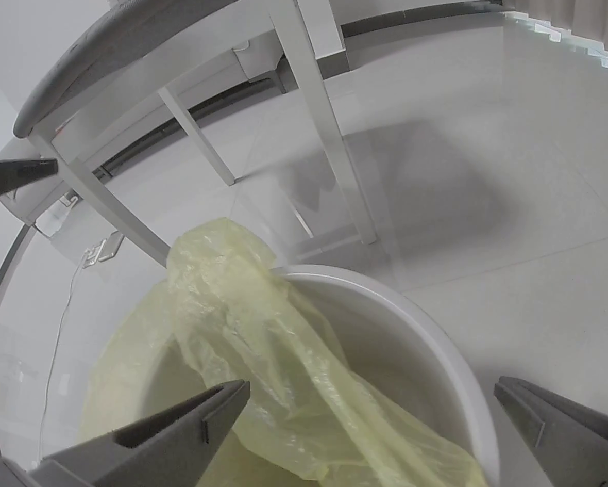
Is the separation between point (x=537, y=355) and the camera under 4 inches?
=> Nope
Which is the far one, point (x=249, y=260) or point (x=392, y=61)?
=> Point (x=392, y=61)
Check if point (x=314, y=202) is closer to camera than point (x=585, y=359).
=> Nope
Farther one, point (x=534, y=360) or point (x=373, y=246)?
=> Point (x=373, y=246)
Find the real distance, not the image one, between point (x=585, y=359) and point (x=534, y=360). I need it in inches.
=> Approximately 2.9 inches
